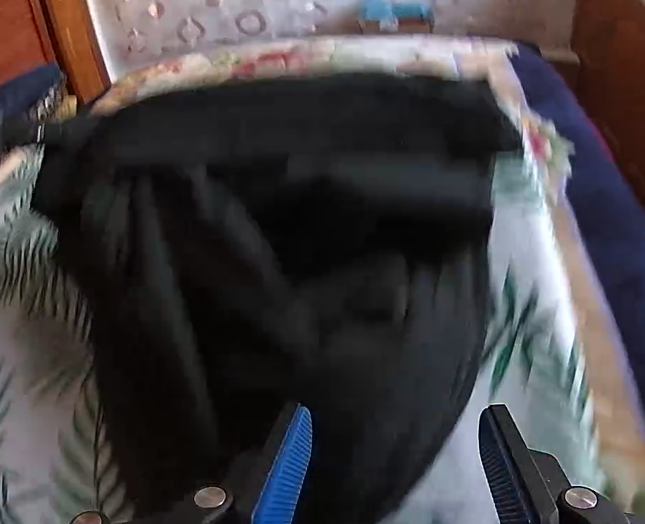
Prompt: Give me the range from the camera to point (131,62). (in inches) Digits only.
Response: 82

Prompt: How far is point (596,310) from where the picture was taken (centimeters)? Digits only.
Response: 47

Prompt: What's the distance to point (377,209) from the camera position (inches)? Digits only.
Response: 8

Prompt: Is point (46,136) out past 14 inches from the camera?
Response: no

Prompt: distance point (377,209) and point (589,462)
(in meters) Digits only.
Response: 0.14

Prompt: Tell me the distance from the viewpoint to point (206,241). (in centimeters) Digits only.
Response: 18

